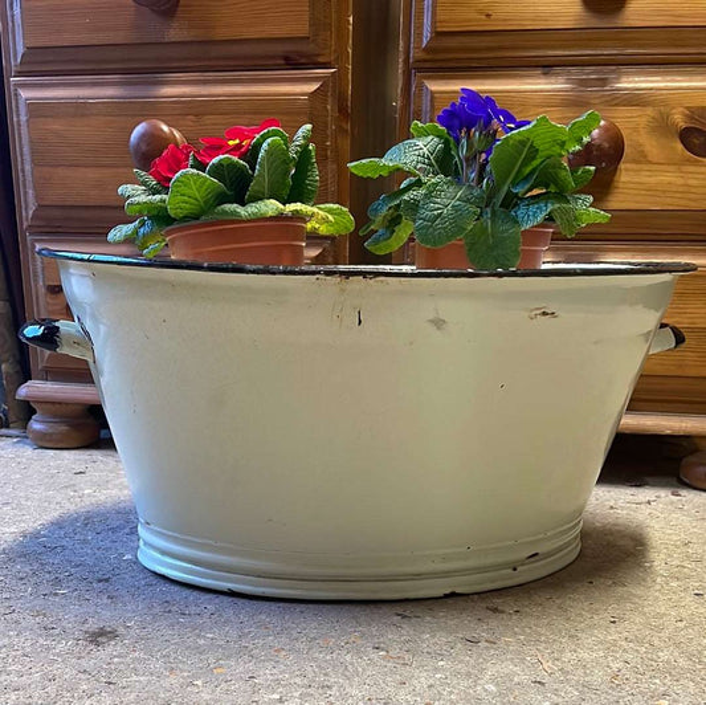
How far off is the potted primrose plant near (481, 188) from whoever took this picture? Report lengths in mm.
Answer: 842 mm
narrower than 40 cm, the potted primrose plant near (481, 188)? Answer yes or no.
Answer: yes
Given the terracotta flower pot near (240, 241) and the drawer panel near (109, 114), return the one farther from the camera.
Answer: the drawer panel
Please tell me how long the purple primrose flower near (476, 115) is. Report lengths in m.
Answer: 0.069 m
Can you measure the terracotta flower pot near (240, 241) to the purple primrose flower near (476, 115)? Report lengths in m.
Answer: 0.205 m
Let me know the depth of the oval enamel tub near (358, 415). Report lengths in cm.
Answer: 76.6 cm
